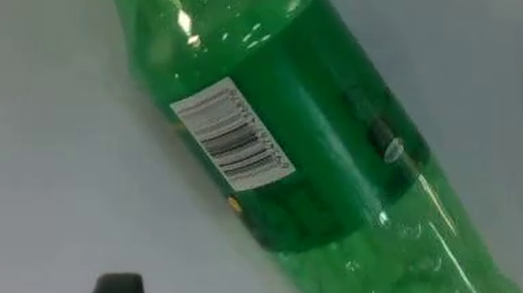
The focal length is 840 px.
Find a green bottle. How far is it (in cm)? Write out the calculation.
Pixel: (244, 54)
Endpoints: (206, 165), (365, 56)
Apparent span = √((365 - 206)² + (165 - 56)²) = 193 px
Actual span ≈ 5.8 cm
Depth = focal length × actual span / apparent span = 840 × 5.8 / 193 = 25.2 cm
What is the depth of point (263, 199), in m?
0.245
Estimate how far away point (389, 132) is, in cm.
24.6
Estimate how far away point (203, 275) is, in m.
0.287
